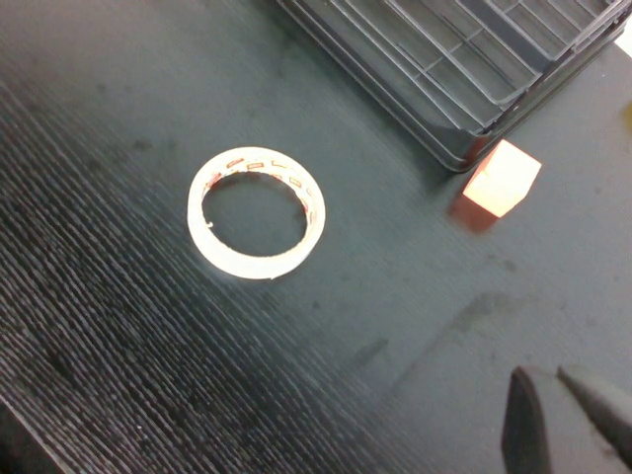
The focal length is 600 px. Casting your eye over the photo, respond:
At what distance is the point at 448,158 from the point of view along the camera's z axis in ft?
1.572

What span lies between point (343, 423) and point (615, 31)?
18.72 inches

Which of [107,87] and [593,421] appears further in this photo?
[107,87]

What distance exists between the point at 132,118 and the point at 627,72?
475mm

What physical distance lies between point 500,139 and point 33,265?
36.9cm

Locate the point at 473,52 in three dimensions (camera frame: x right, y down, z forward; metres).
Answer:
(0.141, -0.175, 0.535)

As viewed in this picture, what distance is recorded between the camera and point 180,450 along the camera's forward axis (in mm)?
344

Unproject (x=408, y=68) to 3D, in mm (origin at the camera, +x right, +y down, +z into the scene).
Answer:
(76, -147, 488)

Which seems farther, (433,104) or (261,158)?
(433,104)

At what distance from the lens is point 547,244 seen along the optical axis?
48.4 cm

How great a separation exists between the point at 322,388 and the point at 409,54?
0.953ft

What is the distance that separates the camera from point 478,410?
0.410 metres

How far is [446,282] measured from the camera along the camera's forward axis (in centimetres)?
44.4

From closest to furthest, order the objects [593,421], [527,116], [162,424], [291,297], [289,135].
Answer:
[593,421]
[162,424]
[291,297]
[289,135]
[527,116]

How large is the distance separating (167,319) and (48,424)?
8.6 centimetres

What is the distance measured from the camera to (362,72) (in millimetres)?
488

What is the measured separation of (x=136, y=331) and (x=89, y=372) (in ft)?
0.115

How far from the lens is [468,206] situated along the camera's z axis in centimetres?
47.7

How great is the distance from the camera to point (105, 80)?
432 millimetres

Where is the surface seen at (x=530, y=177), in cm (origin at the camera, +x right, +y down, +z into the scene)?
(16.3, -5.5, 45.5)

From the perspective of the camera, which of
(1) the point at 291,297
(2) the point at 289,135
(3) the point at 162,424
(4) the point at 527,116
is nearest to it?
(3) the point at 162,424

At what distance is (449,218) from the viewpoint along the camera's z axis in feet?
1.533

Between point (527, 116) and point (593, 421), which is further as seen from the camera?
point (527, 116)
